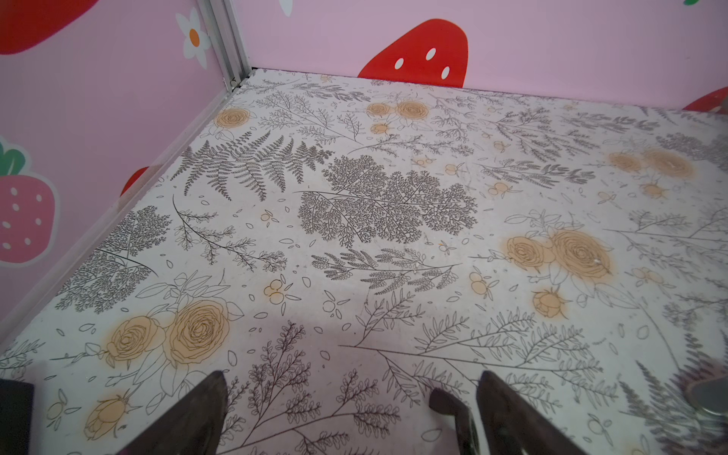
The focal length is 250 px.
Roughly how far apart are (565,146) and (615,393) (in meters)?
0.228

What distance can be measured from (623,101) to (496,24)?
0.648ft

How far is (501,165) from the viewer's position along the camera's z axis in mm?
255

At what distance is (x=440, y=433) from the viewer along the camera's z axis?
0.443ft

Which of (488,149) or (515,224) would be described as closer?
(515,224)

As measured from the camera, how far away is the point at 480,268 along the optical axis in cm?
19.0

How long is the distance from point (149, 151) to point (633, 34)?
0.588m

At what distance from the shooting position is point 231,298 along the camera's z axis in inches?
7.02

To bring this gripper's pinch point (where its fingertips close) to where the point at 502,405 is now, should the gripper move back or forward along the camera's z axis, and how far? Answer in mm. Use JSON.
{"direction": "back", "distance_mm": 17}

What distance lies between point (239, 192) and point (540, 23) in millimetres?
396

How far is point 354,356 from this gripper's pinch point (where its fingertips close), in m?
0.065

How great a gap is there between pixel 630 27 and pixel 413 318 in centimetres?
41.2

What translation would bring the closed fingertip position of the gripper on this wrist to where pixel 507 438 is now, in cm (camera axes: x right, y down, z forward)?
(4.7, 0.5, -1.8)

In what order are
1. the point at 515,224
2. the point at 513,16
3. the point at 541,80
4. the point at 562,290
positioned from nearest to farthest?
the point at 562,290
the point at 515,224
the point at 513,16
the point at 541,80

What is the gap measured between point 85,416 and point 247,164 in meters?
0.204

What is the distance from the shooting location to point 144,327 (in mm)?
168

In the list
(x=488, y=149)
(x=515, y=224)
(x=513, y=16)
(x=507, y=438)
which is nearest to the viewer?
(x=507, y=438)

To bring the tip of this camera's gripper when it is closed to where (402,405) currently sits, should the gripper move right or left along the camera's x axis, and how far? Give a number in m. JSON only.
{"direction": "right", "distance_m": 0.028}

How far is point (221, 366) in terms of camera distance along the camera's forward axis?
15.4 centimetres

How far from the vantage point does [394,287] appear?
18.2cm

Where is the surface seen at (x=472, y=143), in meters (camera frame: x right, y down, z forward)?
(0.128, -0.096, 0.276)

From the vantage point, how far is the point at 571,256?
0.640 ft

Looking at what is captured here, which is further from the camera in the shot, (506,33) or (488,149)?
(506,33)

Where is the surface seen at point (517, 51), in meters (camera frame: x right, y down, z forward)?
(0.213, -0.228, 0.332)

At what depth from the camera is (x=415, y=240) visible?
0.205 m

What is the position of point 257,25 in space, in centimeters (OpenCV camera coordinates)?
(-14.2, -29.3, 37.5)

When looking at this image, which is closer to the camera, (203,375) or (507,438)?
(507,438)
